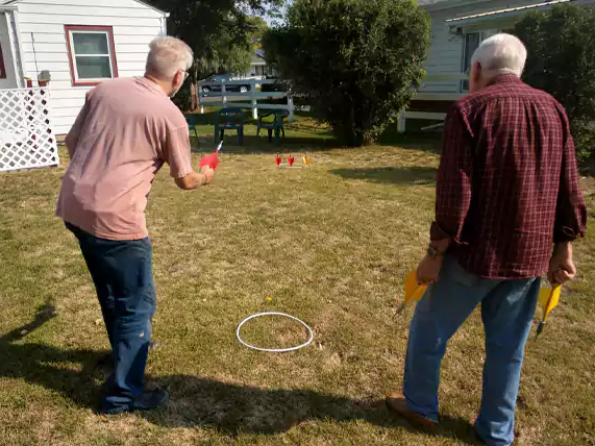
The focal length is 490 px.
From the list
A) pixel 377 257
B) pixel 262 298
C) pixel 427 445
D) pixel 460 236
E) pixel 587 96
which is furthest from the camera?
pixel 587 96

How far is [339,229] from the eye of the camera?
578 cm

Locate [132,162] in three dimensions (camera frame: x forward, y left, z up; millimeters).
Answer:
(2385, 797, 295)

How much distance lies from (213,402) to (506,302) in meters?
1.71

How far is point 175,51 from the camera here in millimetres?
2436

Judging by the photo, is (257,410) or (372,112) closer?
(257,410)

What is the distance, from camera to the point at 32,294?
4.15 m

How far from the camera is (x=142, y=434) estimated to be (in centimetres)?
259

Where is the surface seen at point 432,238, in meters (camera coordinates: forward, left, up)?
(2.15, -0.60, -0.07)

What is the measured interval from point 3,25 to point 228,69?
1877 cm

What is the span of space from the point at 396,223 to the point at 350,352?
2905 millimetres

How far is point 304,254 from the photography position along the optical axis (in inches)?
197

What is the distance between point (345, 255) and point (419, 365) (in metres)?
2.59

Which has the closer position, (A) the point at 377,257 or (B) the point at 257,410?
(B) the point at 257,410

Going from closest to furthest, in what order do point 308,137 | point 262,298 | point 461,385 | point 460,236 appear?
point 460,236 < point 461,385 < point 262,298 < point 308,137

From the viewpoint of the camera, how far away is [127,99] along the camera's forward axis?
2.35 metres

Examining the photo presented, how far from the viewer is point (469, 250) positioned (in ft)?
6.92

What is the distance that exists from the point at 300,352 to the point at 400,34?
380 inches

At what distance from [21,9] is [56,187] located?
5.90 metres

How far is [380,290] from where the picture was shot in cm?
425

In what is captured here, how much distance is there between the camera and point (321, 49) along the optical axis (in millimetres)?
11167

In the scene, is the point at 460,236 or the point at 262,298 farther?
the point at 262,298

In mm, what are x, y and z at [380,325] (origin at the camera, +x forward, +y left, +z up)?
(3670, -625, -769)
